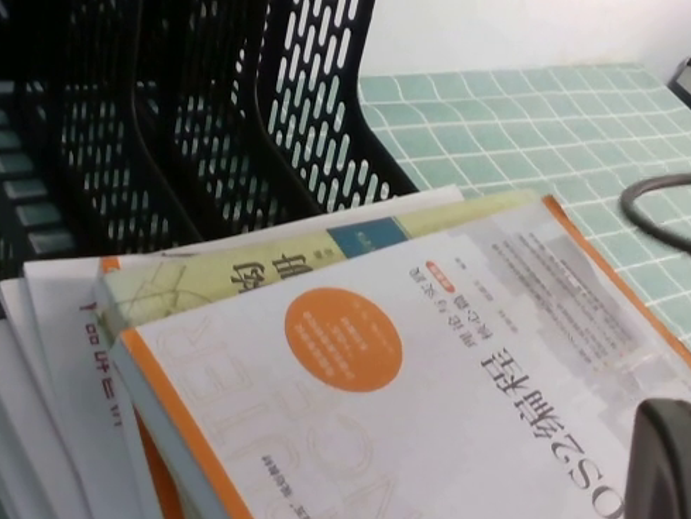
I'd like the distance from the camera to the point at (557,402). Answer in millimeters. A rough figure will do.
~381 mm.
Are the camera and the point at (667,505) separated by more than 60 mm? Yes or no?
Yes.
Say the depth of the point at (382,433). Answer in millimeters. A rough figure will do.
~334 mm.
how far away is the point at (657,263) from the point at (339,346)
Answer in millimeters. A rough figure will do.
~529 mm.
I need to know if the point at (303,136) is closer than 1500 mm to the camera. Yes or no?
Yes.
